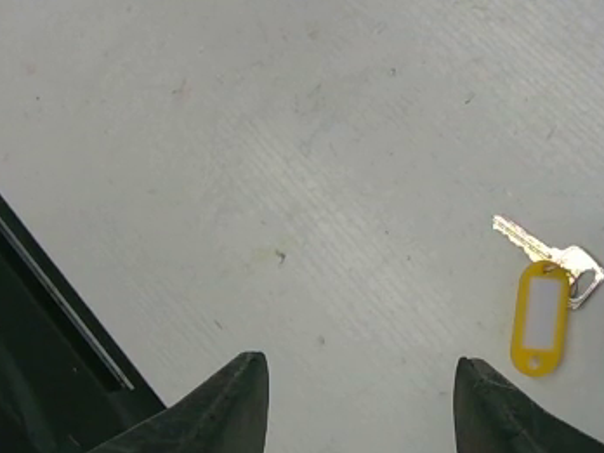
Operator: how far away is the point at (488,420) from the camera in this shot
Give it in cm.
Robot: That's 10.3 cm.
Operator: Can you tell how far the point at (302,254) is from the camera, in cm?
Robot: Close to 33.4 cm.
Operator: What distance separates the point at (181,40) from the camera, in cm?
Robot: Maybe 36.5 cm.
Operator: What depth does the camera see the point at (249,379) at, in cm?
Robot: 12.9 cm.
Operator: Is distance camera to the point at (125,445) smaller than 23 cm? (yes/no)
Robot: Yes
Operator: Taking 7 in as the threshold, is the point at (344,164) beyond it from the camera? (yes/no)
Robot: Yes
